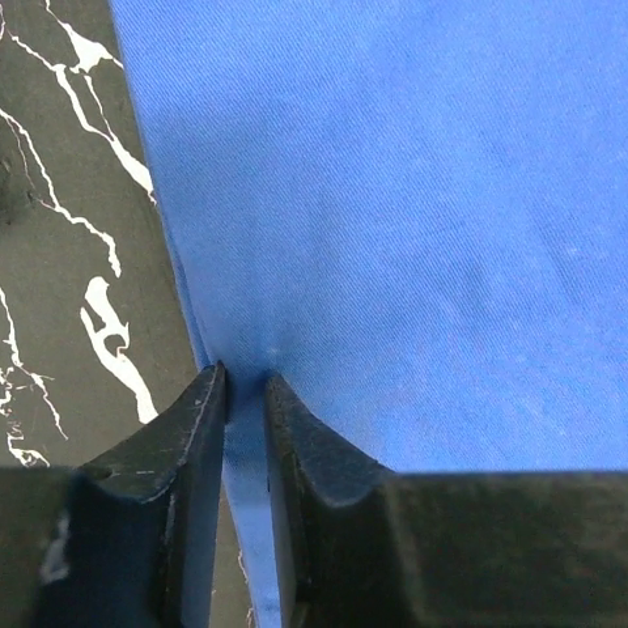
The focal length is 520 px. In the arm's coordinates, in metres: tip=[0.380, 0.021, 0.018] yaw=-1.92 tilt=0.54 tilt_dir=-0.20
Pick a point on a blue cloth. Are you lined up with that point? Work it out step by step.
Blue cloth: pixel (418, 195)
Spot straight below the gripper: (243, 382)
Error right in the image ≈ 0.043 m
Error up in the image ≈ 0.054 m
Image right, in the arm's axes = (cos(yaw), sin(yaw)) = (cos(-1.92), sin(-1.92)) = (-0.342, -0.940)
Image up, in the arm's axes = (-sin(yaw), cos(yaw)) = (0.940, -0.342)
Move = error right × image right + error up × image up = 0.043 × (-0.342, -0.940) + 0.054 × (0.940, -0.342) = (0.036, -0.059) m
New position = tip + move = (0.380, 0.021) + (0.036, -0.059) = (0.416, -0.038) m
Length of the move = √(0.036² + (-0.059)²) = 0.069 m
Lined up (within 0.02 m)? 0.069 ≥ 0.02, so no
